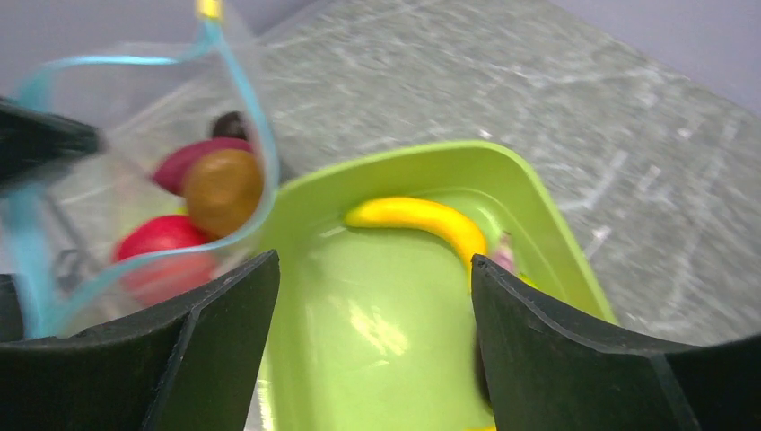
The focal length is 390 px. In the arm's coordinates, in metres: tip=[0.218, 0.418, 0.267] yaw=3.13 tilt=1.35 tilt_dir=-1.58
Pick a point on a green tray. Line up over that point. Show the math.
Green tray: pixel (365, 370)
Spot straight below the gripper: (392, 354)
Error right in the image ≈ -0.025 m
Error up in the image ≈ -0.013 m
Image right, in the arm's axes = (cos(yaw), sin(yaw)) = (cos(3.13), sin(3.13)) = (-1.000, 0.012)
Image up, in the arm's axes = (-sin(yaw), cos(yaw)) = (-0.012, -1.000)
Move = error right × image right + error up × image up = -0.025 × (-1.000, 0.012) + (-0.013) × (-0.012, -1.000) = (0.025, 0.013) m
New position = tip + move = (0.218, 0.418) + (0.025, 0.013) = (0.243, 0.431) m
Length of the move = √(0.025² + 0.013²) = 0.028 m
Already lined up (within 0.02 m)? 0.028 ≥ 0.02, so no
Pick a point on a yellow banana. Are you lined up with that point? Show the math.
Yellow banana: pixel (410, 213)
Spot straight below the gripper: (392, 354)
Error right in the image ≈ 0.021 m
Error up in the image ≈ 0.134 m
Image right, in the arm's axes = (cos(yaw), sin(yaw)) = (cos(3.13), sin(3.13)) = (-1.000, 0.012)
Image up, in the arm's axes = (-sin(yaw), cos(yaw)) = (-0.012, -1.000)
Move = error right × image right + error up × image up = 0.021 × (-1.000, 0.012) + 0.134 × (-0.012, -1.000) = (-0.023, -0.134) m
New position = tip + move = (0.218, 0.418) + (-0.023, -0.134) = (0.195, 0.284) m
Length of the move = √((-0.023)² + (-0.134)²) = 0.136 m
Lined up (within 0.02 m)? 0.136 ≥ 0.02, so no
